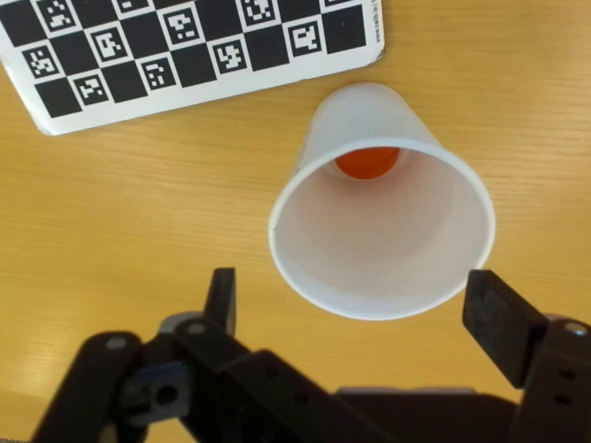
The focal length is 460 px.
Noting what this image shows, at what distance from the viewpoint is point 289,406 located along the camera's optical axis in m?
0.083

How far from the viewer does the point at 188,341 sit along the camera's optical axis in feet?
0.358

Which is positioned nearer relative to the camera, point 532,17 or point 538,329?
point 538,329

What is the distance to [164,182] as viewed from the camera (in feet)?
0.991

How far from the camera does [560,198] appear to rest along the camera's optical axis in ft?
0.966

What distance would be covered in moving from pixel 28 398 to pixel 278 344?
29.8cm

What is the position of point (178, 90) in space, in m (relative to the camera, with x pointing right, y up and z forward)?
(-0.064, 0.072, 0.248)

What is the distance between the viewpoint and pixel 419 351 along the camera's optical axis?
15.21 inches

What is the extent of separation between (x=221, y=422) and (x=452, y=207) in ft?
0.496

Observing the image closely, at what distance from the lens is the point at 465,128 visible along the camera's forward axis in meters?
0.271

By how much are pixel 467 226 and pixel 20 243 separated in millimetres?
320

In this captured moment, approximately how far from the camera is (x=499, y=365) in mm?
144

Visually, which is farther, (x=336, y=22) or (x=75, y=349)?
(x=75, y=349)

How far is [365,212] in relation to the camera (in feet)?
0.851

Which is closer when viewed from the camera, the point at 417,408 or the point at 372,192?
the point at 417,408

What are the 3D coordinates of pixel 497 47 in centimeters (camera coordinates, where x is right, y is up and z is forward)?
(10.4, 9.0, 24.4)

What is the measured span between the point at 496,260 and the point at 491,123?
105mm
